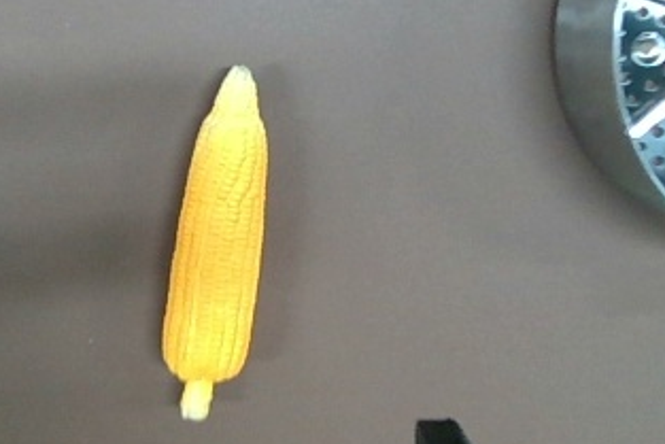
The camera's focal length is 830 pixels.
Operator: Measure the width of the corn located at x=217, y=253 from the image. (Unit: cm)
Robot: roughly 4.6 centimetres
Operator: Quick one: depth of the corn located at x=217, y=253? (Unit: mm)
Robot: roughly 449 millimetres
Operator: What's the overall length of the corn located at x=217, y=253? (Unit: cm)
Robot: roughly 20.9 centimetres
